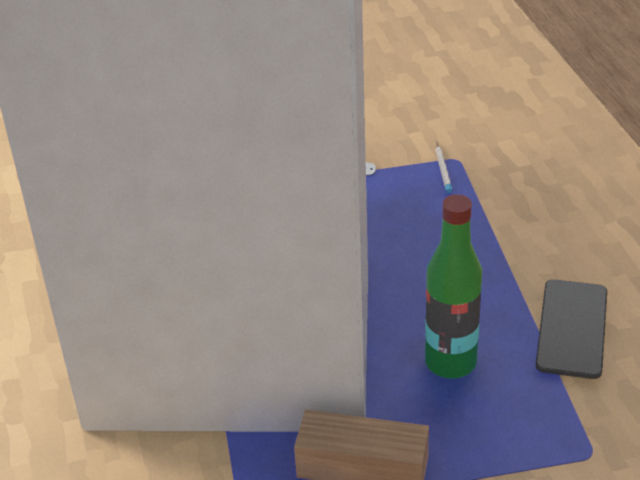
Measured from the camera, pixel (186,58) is 3.4 feet away.
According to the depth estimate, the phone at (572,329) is 4.7 feet from the camera.
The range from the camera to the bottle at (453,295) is 4.3 feet.
